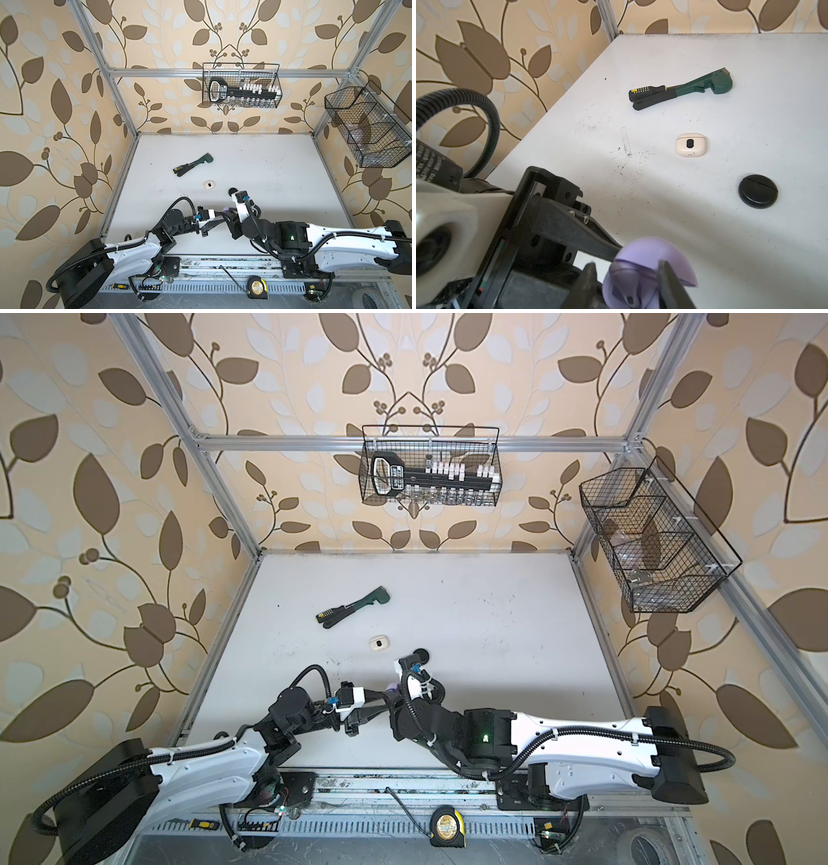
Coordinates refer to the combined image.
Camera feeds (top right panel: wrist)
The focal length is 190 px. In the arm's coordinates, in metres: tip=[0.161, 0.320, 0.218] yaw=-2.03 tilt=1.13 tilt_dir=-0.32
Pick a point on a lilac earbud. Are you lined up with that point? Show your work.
Lilac earbud: pixel (630, 297)
Spot straight below the gripper: (630, 276)
Offset right in the image: about -0.002 m
Offset up in the image: about -0.009 m
Image right, in the arm's axes = (cos(yaw), sin(yaw)) = (cos(-2.03), sin(-2.03)) = (-0.443, -0.896)
Image up, in the arm's axes = (-sin(yaw), cos(yaw)) = (0.896, -0.443)
Move = offset right * image right + offset up * image up = -0.002 * (-0.443, -0.896) + (-0.009) * (0.896, -0.443) = (-0.007, 0.006) m
Goal = tip + move = (0.161, 0.320) + (-0.007, 0.006) = (0.154, 0.326) m
Distance to move = sqrt((-0.007)^2 + 0.006^2) = 0.009 m
Lined up (within 0.02 m)? 0.009 < 0.02, so yes
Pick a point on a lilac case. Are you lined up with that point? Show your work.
Lilac case: pixel (647, 252)
Spot straight below the gripper: (630, 276)
Offset right in the image: about 0.011 m
Offset up in the image: about 0.009 m
Image right, in the arm's axes = (cos(yaw), sin(yaw)) = (cos(-2.03), sin(-2.03)) = (-0.443, -0.896)
Image up, in the arm's axes = (-sin(yaw), cos(yaw)) = (0.896, -0.443)
Move = offset right * image right + offset up * image up = 0.011 * (-0.443, -0.896) + 0.009 * (0.896, -0.443) = (0.003, -0.014) m
Goal = tip + move = (0.161, 0.320) + (0.003, -0.014) = (0.164, 0.306) m
Distance to move = sqrt(0.003^2 + (-0.014)^2) = 0.014 m
Lined up (within 0.02 m)? 0.014 < 0.02, so yes
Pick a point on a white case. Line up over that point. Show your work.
White case: pixel (690, 144)
Spot straight below the gripper: (630, 276)
Offset right in the image: about 0.072 m
Offset up in the image: about 0.218 m
Image right, in the arm's axes = (cos(yaw), sin(yaw)) = (cos(-2.03), sin(-2.03)) = (-0.443, -0.896)
Image up, in the arm's axes = (-sin(yaw), cos(yaw)) = (0.896, -0.443)
Move = offset right * image right + offset up * image up = 0.072 * (-0.443, -0.896) + 0.218 * (0.896, -0.443) = (0.163, -0.161) m
Goal = tip + move = (0.161, 0.320) + (0.163, -0.161) = (0.324, 0.159) m
Distance to move = sqrt(0.163^2 + (-0.161)^2) = 0.229 m
Lined up already (within 0.02 m)? 0.229 >= 0.02, so no
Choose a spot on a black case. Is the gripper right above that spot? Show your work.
Black case: pixel (757, 190)
Spot straight below the gripper: (630, 276)
Offset right in the image: about 0.147 m
Offset up in the image: about 0.118 m
Image right, in the arm's axes = (cos(yaw), sin(yaw)) = (cos(-2.03), sin(-2.03)) = (-0.443, -0.896)
Image up, in the arm's axes = (-sin(yaw), cos(yaw)) = (0.896, -0.443)
Move = offset right * image right + offset up * image up = 0.147 * (-0.443, -0.896) + 0.118 * (0.896, -0.443) = (0.041, -0.184) m
Goal = tip + move = (0.161, 0.320) + (0.041, -0.184) = (0.202, 0.136) m
Distance to move = sqrt(0.041^2 + (-0.184)^2) = 0.189 m
Lined up (within 0.02 m)? 0.189 >= 0.02, so no
